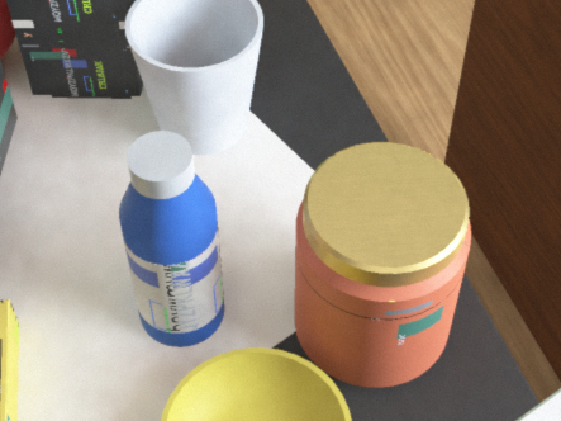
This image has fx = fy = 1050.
What's the depth of the spot at <163, 136> in this frame?
[A] 85.0 cm
[B] 48.3 cm
B
Looking at this photo, what's the depth of the spot at <438, 135>?
[A] 151.4 cm
[B] 292.2 cm
A
Depth estimate for the cup near <194, 39>, please.
[A] 65.0 cm
[B] 44.6 cm
A
camera-to-spot at <428, 58> minus camera-to-spot at <175, 322>?
[A] 106.0 cm
[B] 61.2 cm
[C] 183.6 cm
A
What's the depth to the spot at <114, 241>?
[A] 32.7 cm
[B] 9.4 cm
[C] 17.5 cm
[D] 61.0 cm
D
Give me the range from the camera to the spot at <80, 143>.
[A] 65.5 cm
[B] 284.8 cm
[C] 136.6 cm
[D] 31.4 cm
A
